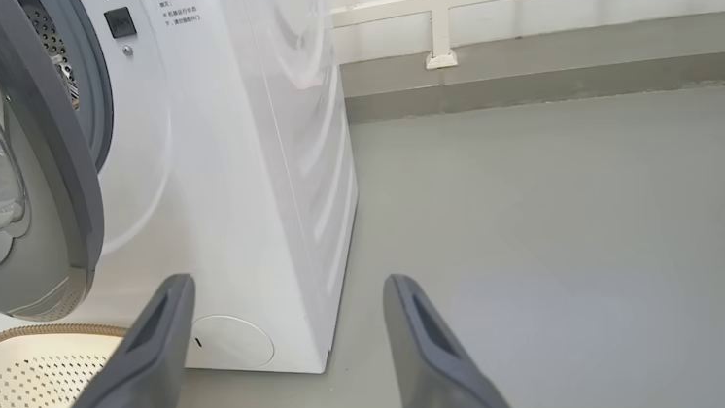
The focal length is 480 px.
Input: depth from camera for the grey gasket at x=94, y=85
Answer in cm. Return JSON.
Output: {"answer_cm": 37.0}
Input: depth from camera for point x=320, y=356
Answer in cm. Return JSON.
Output: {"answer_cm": 54.4}
Input: depth from camera for point x=260, y=318
Answer in cm. Return JSON.
Output: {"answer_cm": 51.0}
Input: depth from camera for point x=115, y=199
Answer in cm. Return JSON.
Output: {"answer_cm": 44.5}
Input: depth from camera for point x=44, y=248
Answer in cm. Return JSON.
Output: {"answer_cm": 31.6}
